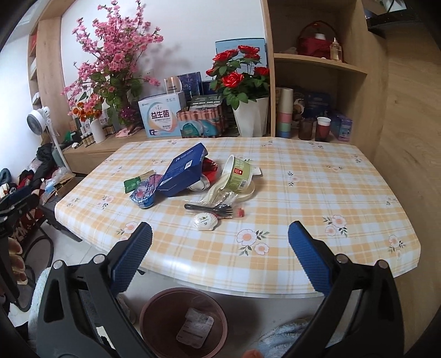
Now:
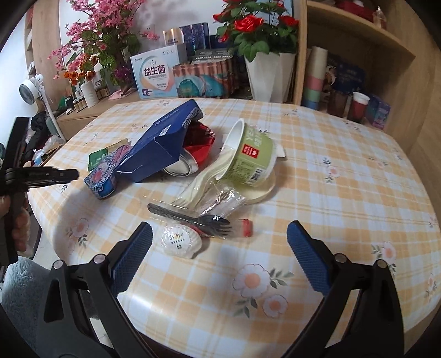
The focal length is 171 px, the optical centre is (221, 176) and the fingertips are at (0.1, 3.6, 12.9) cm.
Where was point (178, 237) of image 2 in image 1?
[204, 219]
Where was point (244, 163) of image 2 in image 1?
[235, 177]
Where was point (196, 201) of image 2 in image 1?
[212, 200]
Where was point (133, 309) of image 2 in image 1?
[179, 265]
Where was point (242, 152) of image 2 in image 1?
[234, 172]
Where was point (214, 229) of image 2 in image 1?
[224, 212]
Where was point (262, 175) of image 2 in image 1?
[246, 183]
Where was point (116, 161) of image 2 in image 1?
[153, 184]
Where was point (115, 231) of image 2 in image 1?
[161, 225]
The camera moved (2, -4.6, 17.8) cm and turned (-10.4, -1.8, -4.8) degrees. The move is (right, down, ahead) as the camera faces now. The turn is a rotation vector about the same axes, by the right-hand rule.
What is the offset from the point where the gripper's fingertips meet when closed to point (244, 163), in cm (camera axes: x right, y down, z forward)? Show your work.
Same point in image 1: (235, 177)
Lens distortion: too large to triangulate
Estimated depth ≈ 19.1 cm
Right of the camera = (x − centre x) × depth ÷ focal length = (244 − 221) × 19.1 ÷ 171 = 2.6 cm
Down from the camera = (y − centre y) × depth ÷ focal length = (163 − 176) × 19.1 ÷ 171 = -1.5 cm
From the fingertips = (right, down, depth) − fingertips = (2.6, -1.5, 19.1) − (0.1, 3.6, 12.9) = (2.5, -5.1, 6.2) cm
Between the fingers? no
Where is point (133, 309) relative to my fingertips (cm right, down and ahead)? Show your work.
Same point in image 1: (179, 265)
Lens distortion: too large to triangulate
Estimated depth ≈ 12.8 cm
Right of the camera ≈ -9.9 cm
Down from the camera ≈ 15.1 cm
From the fingertips = (right, down, depth) − fingertips = (-9.9, 15.1, 12.8) − (0.1, 3.6, 12.9) = (-10.0, 11.5, -0.1) cm
Between the fingers? no
